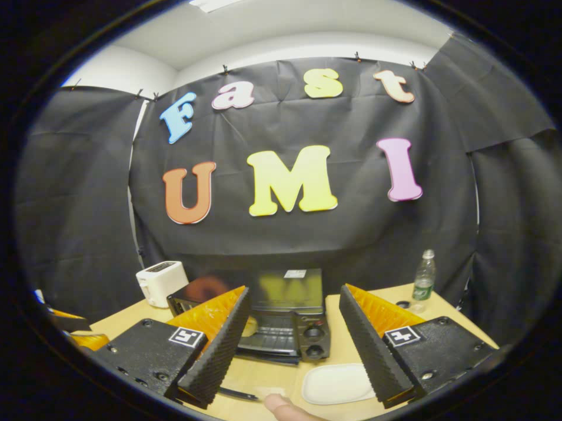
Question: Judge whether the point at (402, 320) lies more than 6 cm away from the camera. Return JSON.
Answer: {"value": true}

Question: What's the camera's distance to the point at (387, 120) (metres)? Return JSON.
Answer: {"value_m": 0.69}

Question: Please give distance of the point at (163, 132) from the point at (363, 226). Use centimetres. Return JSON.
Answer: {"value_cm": 120}

